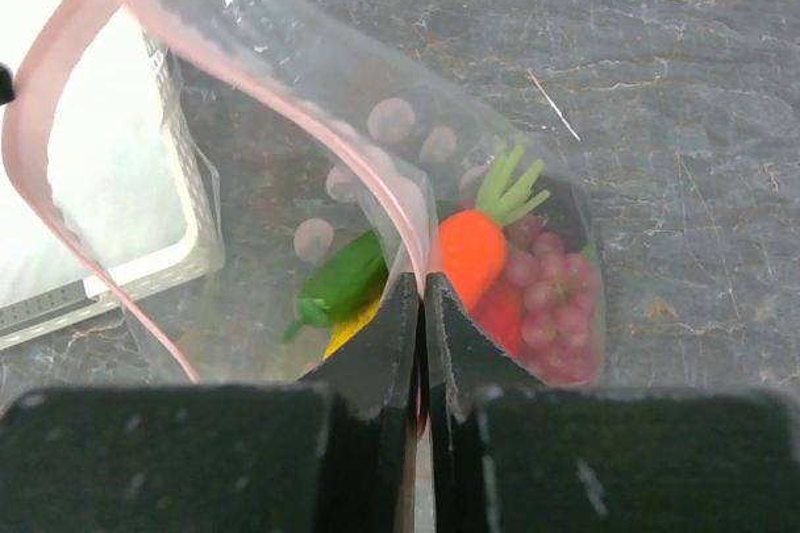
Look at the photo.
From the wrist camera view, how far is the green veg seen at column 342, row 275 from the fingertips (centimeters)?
around 15 cm
